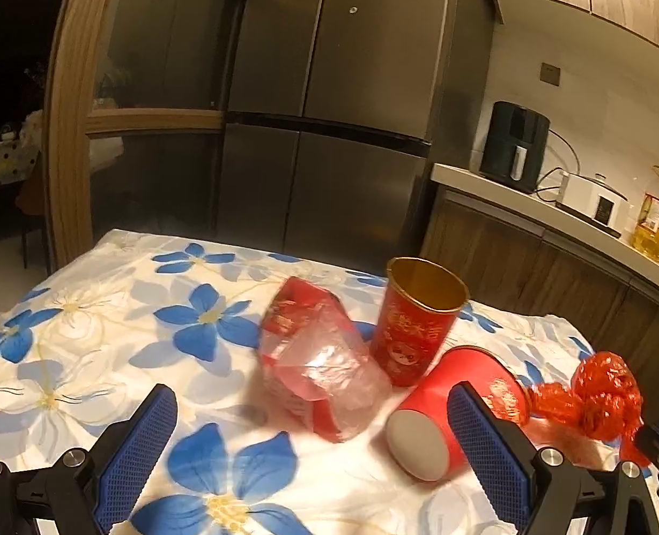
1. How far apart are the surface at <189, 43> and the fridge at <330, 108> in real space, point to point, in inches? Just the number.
25.3
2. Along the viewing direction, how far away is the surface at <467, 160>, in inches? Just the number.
47.6
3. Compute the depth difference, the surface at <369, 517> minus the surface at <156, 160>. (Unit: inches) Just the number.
-34.7
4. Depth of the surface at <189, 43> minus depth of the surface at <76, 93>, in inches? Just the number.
11.9
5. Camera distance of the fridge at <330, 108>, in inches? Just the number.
32.6
